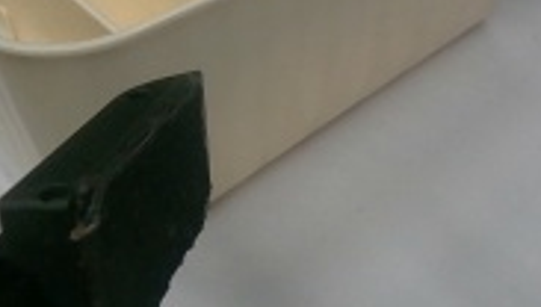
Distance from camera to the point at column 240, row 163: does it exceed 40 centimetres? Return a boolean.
false

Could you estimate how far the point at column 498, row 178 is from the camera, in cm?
23.9

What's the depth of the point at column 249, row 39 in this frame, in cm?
17.9

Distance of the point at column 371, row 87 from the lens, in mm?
256

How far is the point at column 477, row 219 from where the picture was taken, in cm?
22.6

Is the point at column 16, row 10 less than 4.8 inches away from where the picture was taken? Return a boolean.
false

